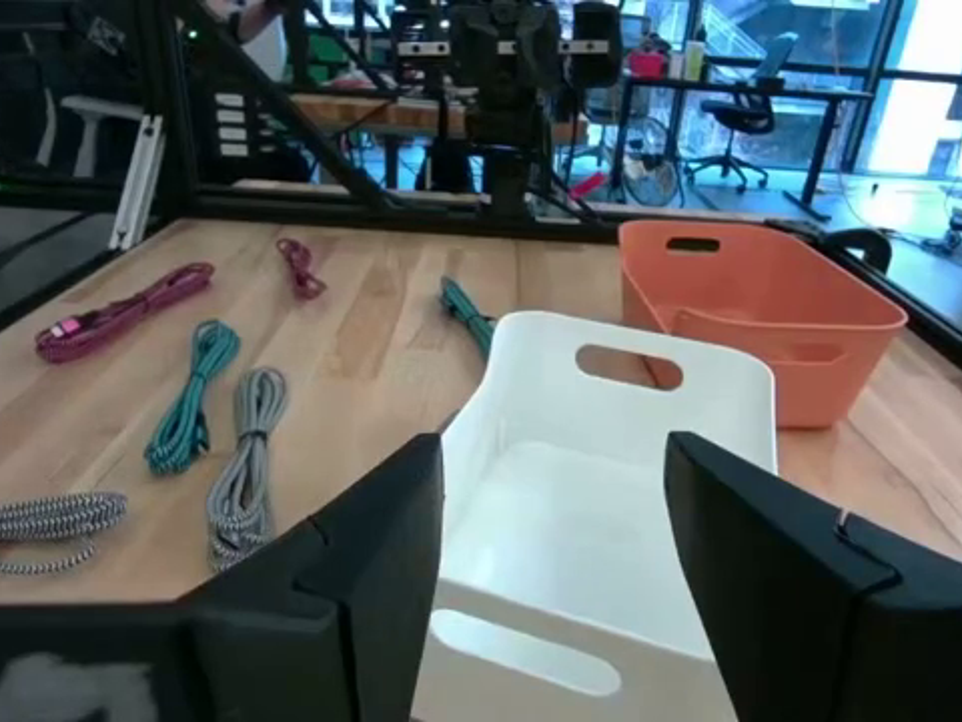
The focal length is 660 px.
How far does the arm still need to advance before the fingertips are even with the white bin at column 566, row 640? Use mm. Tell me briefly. Around 47 millimetres to go.
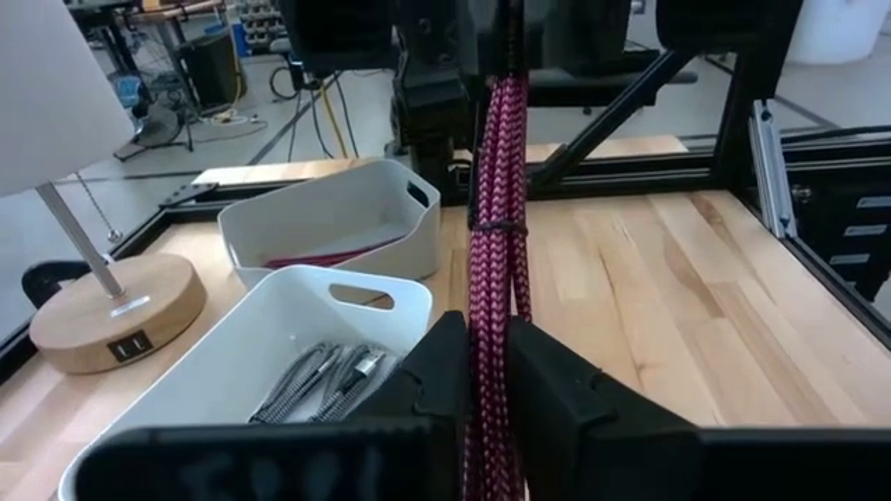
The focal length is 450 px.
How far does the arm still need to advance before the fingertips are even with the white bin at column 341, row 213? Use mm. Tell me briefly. Around 404 millimetres to go.
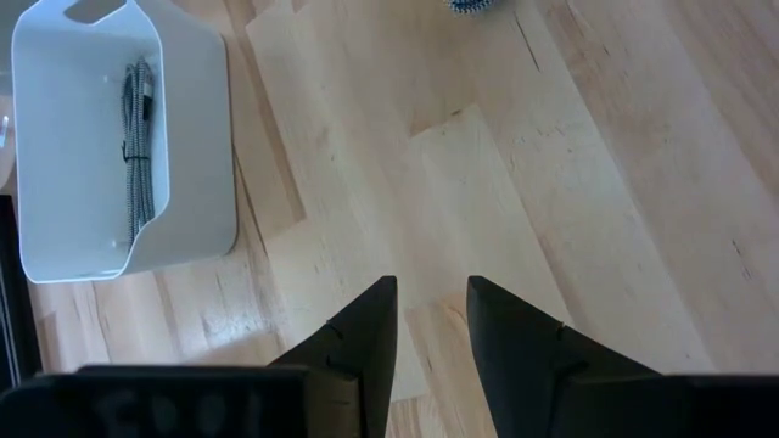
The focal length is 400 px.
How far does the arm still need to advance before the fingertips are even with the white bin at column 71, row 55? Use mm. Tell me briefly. Around 238 millimetres to go.
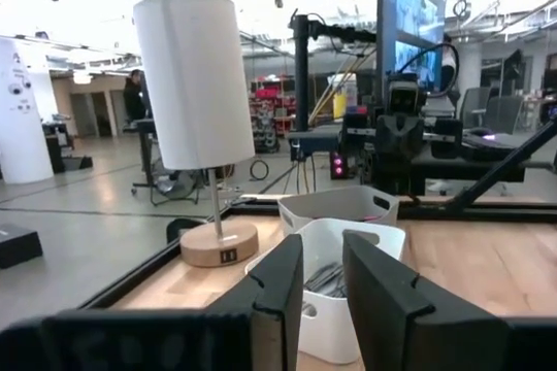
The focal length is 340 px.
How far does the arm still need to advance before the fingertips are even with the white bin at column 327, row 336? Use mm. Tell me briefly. Around 160 millimetres to go.
